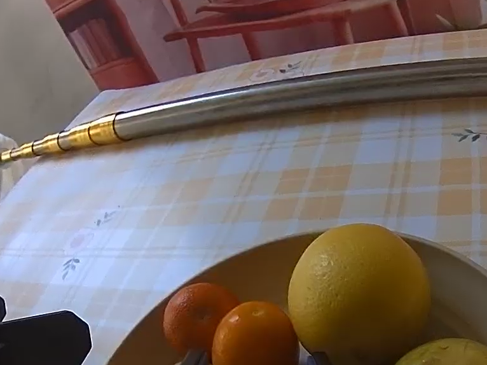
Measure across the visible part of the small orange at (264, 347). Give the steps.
Actual size ≈ 3.3 cm
Endpoints: (212, 346), (298, 349)
Apparent size = √((298 − 212)² + (349 − 346)²) = 86 px
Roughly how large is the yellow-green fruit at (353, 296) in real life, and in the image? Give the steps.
Actual size ≈ 5.3 cm
Endpoints: (290, 316), (426, 274)
Apparent size = √((426 − 290)² + (316 − 274)²) = 142 px
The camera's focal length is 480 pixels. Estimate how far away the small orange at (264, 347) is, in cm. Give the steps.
Depth = focal length × actual size ÷ apparent size = 480 × 3.3 ÷ 86 = 18.4 cm
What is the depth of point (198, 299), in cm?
21.0
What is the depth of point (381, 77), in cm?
31.5
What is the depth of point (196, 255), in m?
0.293
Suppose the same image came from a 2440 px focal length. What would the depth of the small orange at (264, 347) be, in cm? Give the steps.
Depth = focal length × actual size ÷ apparent size = 2440 × 3.3 ÷ 86 = 93.6 cm
